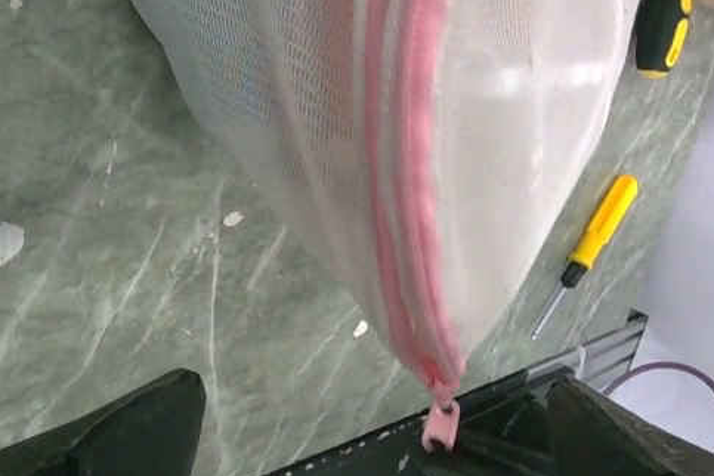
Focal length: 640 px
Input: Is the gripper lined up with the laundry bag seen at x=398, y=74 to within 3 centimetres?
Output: No.
